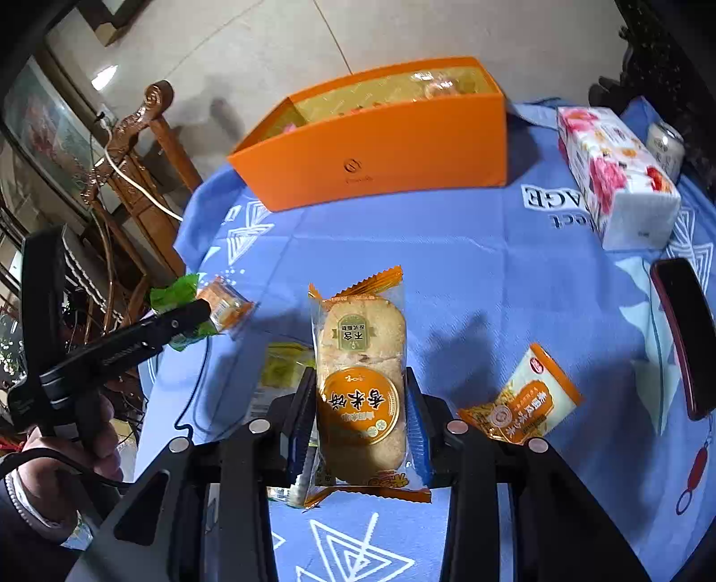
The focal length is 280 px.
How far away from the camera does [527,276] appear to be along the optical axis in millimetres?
208

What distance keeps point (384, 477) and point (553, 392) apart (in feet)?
0.463

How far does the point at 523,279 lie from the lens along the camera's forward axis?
209 mm

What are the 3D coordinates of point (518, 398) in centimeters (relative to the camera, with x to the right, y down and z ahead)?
(10.7, 6.3, 15.6)

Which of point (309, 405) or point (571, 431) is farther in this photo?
point (571, 431)

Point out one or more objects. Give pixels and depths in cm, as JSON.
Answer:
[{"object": "orange box", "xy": [385, 148], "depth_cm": 25.8}, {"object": "orange-labelled rice cracker pack", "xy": [360, 385], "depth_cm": 10.3}]

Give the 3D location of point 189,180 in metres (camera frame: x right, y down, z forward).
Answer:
(-0.326, -0.238, 0.416)

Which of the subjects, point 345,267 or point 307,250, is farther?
point 307,250

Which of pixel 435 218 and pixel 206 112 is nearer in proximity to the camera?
pixel 435 218

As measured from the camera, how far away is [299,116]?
41.8 centimetres

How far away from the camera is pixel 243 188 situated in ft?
1.602

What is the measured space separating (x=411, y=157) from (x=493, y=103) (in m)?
0.110

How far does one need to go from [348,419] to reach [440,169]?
273mm

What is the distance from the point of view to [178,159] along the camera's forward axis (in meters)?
0.380

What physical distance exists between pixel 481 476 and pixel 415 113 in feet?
0.905

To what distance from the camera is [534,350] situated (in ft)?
0.562

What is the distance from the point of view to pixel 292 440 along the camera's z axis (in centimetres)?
7.5

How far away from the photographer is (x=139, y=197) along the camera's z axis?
0.501 metres
